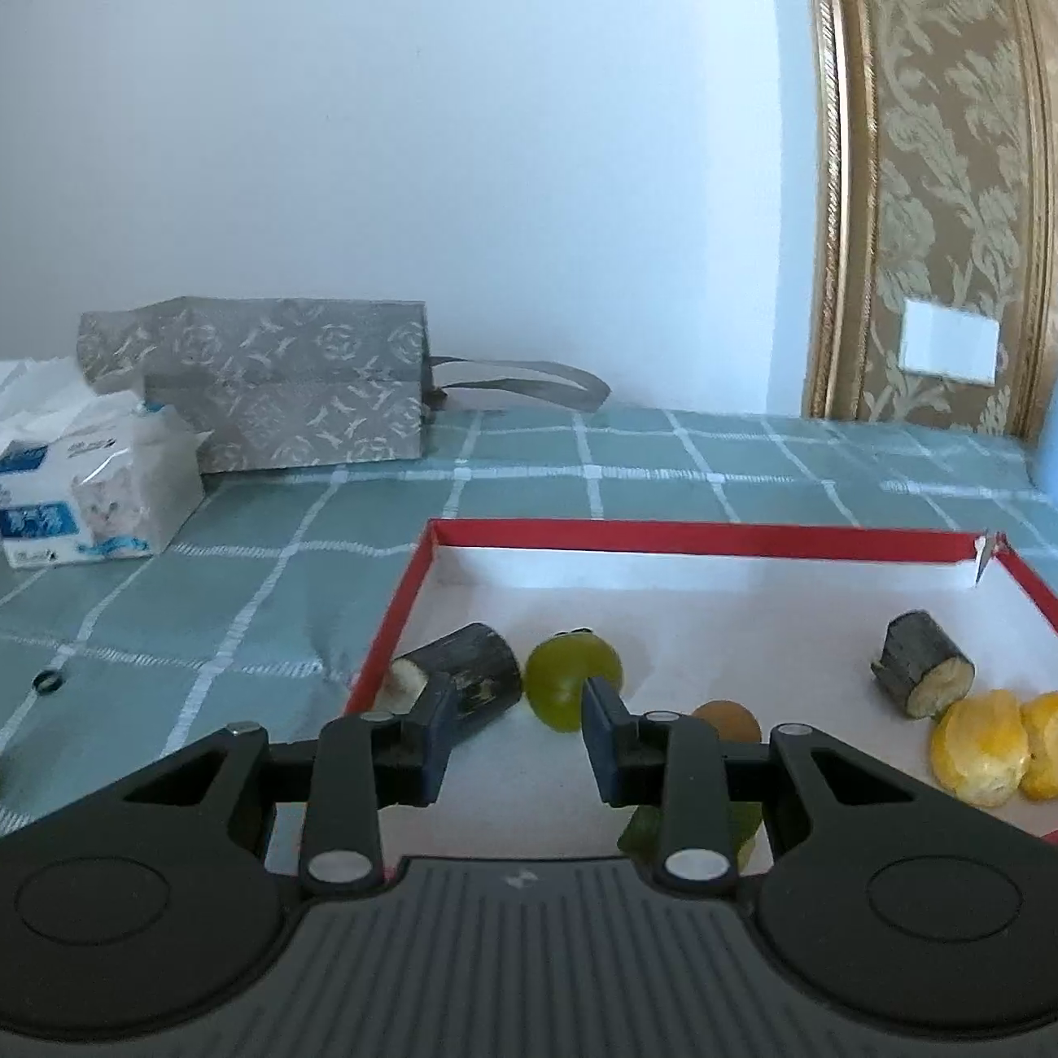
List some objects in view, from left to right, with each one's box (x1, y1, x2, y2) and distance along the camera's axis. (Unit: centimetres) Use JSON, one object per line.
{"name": "black ring", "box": [32, 669, 63, 696], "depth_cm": 21.7}
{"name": "gray floral gift bag", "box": [77, 298, 432, 473], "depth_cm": 41.6}
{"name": "dark cylindrical log piece", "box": [375, 623, 522, 737], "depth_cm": 20.0}
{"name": "green round fruit", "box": [524, 629, 623, 732], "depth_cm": 20.1}
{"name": "brown egg", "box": [693, 700, 763, 743], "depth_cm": 18.1}
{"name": "dark cylindrical log piece", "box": [871, 610, 976, 719], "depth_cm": 19.9}

